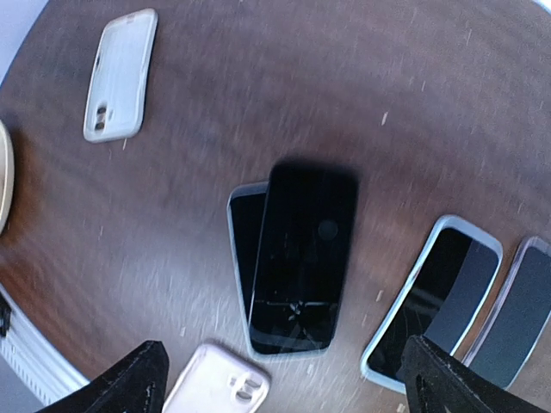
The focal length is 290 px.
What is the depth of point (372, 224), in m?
0.233
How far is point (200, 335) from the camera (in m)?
0.245
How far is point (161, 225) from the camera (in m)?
0.255
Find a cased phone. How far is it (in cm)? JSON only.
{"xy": [217, 382], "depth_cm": 23.9}
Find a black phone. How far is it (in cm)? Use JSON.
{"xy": [311, 197], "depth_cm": 23.5}
